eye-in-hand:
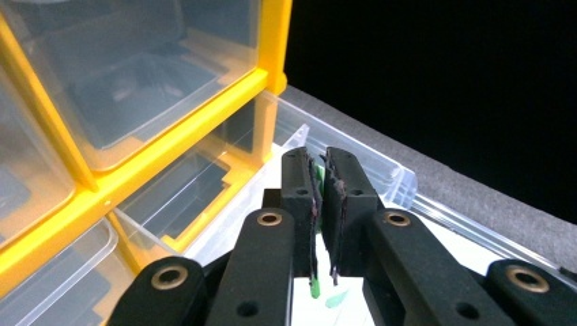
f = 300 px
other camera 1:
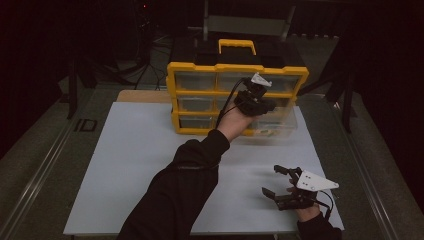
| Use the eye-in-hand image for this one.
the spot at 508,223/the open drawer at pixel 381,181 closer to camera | The open drawer at pixel 381,181 |
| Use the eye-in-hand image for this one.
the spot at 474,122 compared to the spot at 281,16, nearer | The spot at 281,16 |
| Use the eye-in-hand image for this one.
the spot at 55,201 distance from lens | 11 centimetres |
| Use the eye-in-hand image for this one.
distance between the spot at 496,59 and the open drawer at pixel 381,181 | 99 centimetres |
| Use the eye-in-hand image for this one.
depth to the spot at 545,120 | 95 centimetres |
